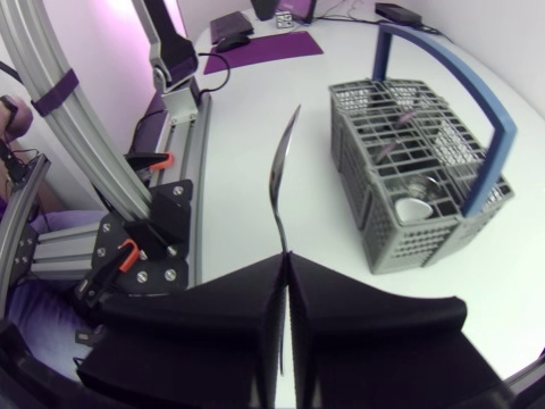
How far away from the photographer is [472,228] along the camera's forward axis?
0.201 m

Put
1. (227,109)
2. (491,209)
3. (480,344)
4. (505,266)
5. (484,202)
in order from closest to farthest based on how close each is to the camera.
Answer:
(484,202) < (491,209) < (480,344) < (505,266) < (227,109)

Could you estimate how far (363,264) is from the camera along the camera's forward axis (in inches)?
11.28

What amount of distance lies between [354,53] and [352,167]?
526mm

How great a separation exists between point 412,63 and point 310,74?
0.310 metres

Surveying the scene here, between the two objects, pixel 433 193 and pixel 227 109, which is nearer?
pixel 433 193

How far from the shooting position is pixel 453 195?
0.185 metres

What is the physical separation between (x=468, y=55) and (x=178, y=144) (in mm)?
970

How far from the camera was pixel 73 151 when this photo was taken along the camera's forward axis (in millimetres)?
167

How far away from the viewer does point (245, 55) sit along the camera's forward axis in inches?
27.27

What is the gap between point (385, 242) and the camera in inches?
8.26

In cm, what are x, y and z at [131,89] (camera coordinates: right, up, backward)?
(-113.8, 89.0, -167.9)

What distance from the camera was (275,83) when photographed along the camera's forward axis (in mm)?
555

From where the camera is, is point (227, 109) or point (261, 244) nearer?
point (261, 244)

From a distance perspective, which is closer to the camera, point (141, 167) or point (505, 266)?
point (505, 266)

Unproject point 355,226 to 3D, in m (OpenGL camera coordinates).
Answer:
(0.106, -0.029, -0.316)

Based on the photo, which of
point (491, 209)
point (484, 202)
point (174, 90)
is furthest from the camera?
point (174, 90)

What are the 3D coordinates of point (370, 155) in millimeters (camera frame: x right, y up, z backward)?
(93, 46, -229)

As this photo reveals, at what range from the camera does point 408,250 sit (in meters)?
0.214

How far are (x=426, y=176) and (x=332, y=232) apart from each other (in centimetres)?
14.6

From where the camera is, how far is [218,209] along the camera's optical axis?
365 millimetres

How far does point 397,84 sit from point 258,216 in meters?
0.265

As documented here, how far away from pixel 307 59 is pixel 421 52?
38.4 centimetres
